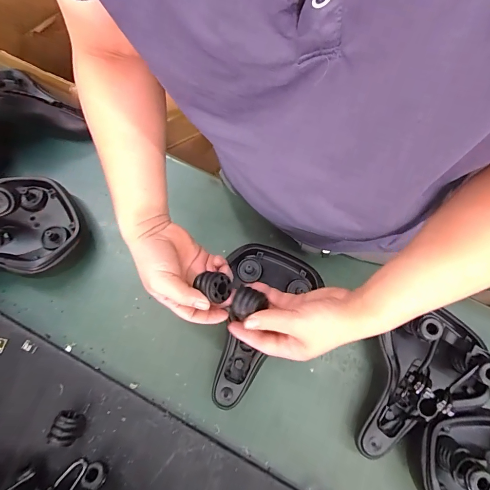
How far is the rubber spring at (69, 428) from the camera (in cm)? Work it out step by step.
Endpoints: (75, 410), (60, 446)
Physical size ≈ 5.6 cm
Size in the image = √((75 − 60)² + (446 − 410)²) = 39 px
Focal length ≈ 330 px
Distance = focal length × physical size / size in the image = 330 × 5.6 / 39 = 47.4 cm
